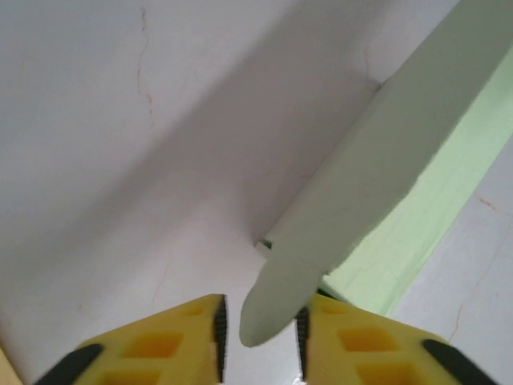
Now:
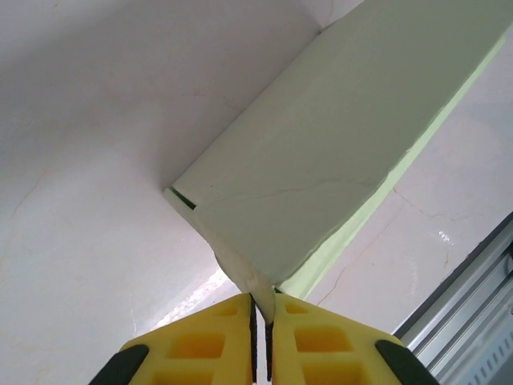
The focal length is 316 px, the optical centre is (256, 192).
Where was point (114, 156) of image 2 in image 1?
[216, 242]
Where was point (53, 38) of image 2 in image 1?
[159, 166]
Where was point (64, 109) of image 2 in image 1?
[174, 215]
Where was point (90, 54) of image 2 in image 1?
[185, 169]
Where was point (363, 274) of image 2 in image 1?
[489, 308]
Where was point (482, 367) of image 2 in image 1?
out of view
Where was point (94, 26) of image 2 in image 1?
[184, 149]
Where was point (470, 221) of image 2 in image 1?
out of view
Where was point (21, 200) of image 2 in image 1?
[156, 292]
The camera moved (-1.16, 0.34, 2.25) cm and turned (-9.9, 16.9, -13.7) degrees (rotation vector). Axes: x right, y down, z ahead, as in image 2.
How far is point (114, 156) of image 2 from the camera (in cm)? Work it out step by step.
Same point in image 1: (216, 242)
Lens distortion: small
Corrected for the turn = (216, 242) rotated by (9.9, -16.9, 13.7) degrees = (111, 166)
Disparity in y = 166 − 156 = 10 px
Pixels from centre = 166 − 192 = -26 px
Depth = (focal length × move down − pixels from centre × move ahead) / disparity = (316 × 0.34 − (-26) × 2.25) / 10 = (107.44 − (-58.5)) / 10 = 165.94 / 10 = 16.6 cm
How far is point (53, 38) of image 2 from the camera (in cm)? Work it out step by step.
Same point in image 1: (159, 166)
Lens distortion: small
Corrected for the turn = (159, 166) rotated by (9.9, -16.9, 13.7) degrees = (56, 62)
Disparity in y = 62 − 38 = 24 px
Pixels from centre = 62 − 192 = -130 px
Depth = (focal length × move down − pixels from centre × move ahead) / disparity = (316 × 0.34 − (-130) × 2.25) / 24 = (107.44 − (-292.5)) / 24 = 399.94 / 24 = 16.7 cm
